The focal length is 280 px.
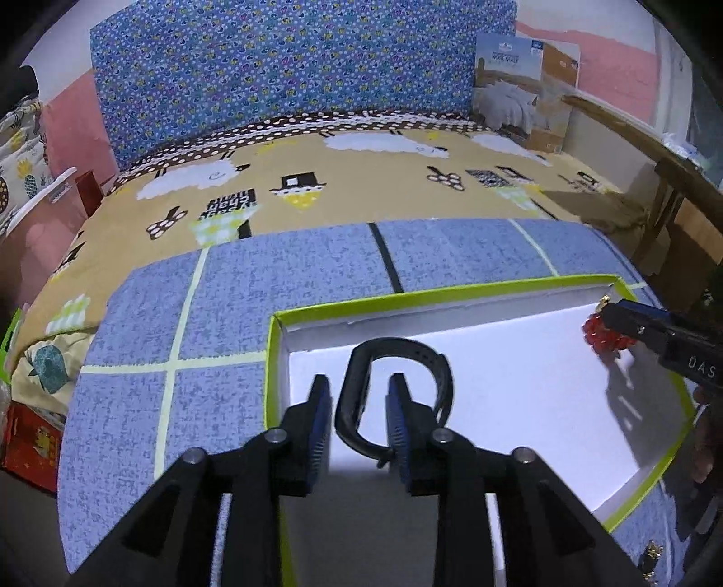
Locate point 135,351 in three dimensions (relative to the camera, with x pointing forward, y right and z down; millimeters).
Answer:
(152, -160, 30)

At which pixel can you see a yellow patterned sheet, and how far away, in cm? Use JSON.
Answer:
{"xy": [361, 180], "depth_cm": 48.7}

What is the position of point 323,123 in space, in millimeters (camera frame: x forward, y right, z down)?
(859, -126, -694)

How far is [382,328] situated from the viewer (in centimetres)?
15.3

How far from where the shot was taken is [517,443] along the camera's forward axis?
0.382ft

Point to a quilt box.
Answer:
[524,90]

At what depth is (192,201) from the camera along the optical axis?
1.503ft

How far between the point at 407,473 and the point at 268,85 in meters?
1.229

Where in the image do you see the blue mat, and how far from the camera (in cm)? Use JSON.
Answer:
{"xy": [225, 316], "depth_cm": 17.6}

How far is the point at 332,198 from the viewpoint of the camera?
1.414 feet

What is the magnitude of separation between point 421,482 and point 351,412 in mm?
56

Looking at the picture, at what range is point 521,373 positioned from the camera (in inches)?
5.66

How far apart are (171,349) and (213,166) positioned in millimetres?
667

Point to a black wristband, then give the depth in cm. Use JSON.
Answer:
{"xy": [397, 356], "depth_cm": 15.2}

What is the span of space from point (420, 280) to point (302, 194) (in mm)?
335

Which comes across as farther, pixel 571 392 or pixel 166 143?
pixel 166 143

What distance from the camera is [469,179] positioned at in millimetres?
516

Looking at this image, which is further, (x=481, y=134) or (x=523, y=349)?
(x=481, y=134)

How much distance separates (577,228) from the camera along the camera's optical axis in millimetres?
268

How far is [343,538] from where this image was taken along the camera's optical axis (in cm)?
9.1
